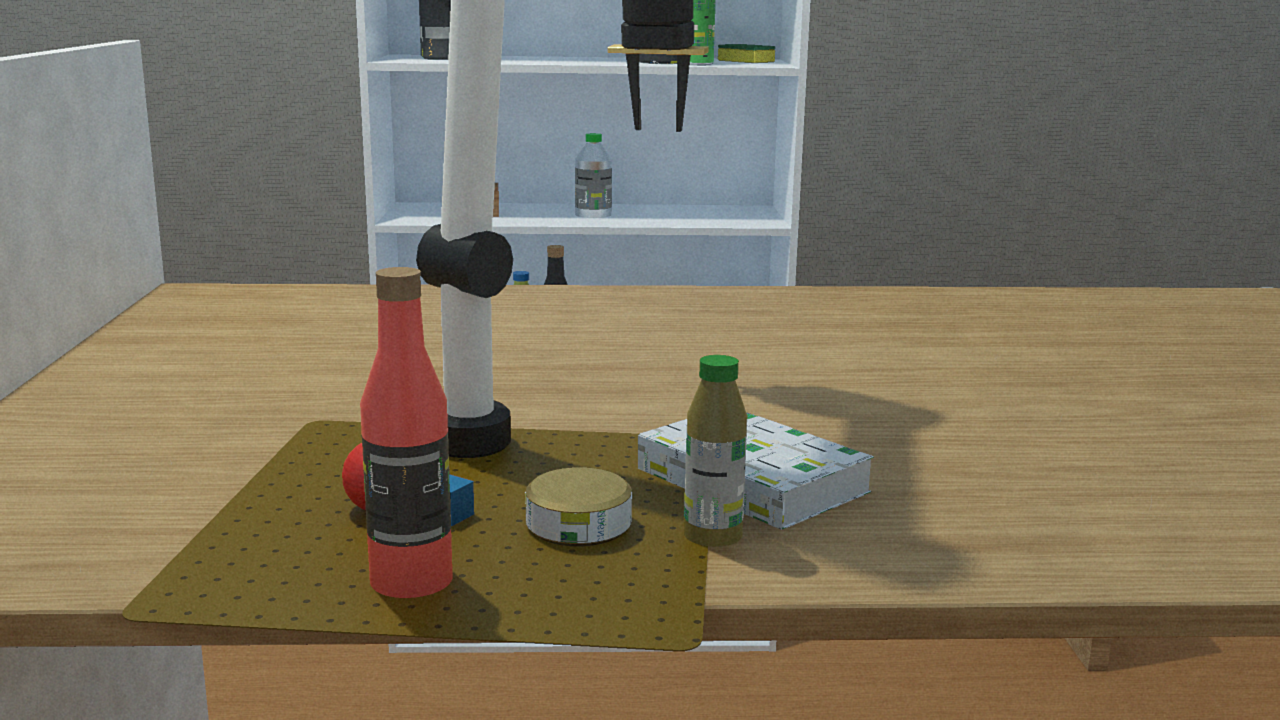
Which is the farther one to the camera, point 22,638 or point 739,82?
point 739,82

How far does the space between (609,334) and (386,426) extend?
0.72 m

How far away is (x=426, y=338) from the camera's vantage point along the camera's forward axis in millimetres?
1515

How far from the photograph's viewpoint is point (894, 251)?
13.318 feet

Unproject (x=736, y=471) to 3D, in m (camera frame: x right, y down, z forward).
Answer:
(0.075, 0.086, 0.956)

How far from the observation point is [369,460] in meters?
0.86

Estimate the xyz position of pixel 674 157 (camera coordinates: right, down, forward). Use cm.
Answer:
(6.6, -38.9, 237.5)

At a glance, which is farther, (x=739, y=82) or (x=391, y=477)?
(x=739, y=82)

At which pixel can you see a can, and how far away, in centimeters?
[578, 506], 95.5 centimeters

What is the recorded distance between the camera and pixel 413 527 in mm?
867

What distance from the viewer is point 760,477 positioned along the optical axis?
101.9 cm

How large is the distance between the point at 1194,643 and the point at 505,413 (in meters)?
1.89

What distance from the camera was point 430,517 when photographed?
871 mm

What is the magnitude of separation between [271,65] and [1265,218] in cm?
323.3

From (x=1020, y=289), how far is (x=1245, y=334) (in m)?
0.32

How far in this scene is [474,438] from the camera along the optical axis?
1.13m

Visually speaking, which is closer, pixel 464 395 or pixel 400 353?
pixel 400 353

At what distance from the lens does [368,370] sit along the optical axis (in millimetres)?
1389
